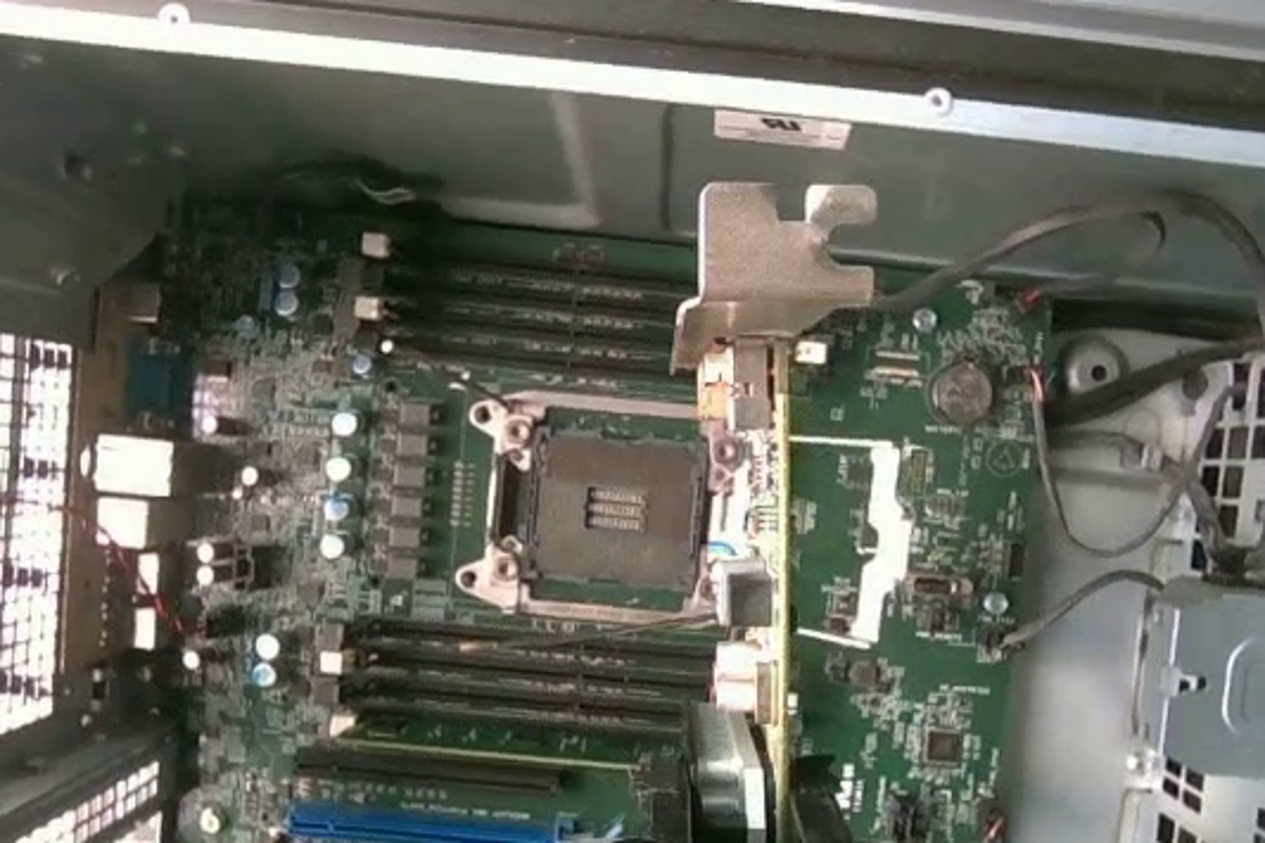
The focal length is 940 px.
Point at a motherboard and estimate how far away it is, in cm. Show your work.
Position in the image: (485, 542)
Endpoints: (175, 594), (1023, 512)
Size in the image = sqrt((1023 - 175)^2 + (594 - 512)^2) = 852 px
True size: about 29.1 cm
Distance from the camera = focal length * true size / size in the image = 940 * 29.1 / 852 = 32.1 cm
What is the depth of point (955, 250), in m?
0.297
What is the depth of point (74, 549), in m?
0.283
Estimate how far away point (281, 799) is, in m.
0.322
